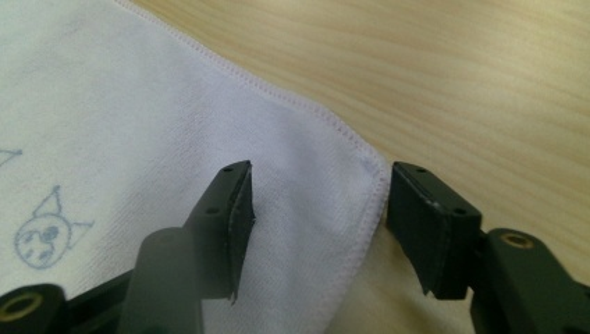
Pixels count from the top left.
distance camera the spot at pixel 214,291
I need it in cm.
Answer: roughly 7.3 cm
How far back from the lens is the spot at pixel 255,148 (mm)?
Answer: roughly 115 mm
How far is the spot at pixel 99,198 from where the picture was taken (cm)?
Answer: roughly 11.3 cm
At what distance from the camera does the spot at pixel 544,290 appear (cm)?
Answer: roughly 5.2 cm
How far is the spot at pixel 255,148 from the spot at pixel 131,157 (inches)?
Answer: roughly 2.1 in
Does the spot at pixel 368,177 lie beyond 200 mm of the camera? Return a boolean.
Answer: false
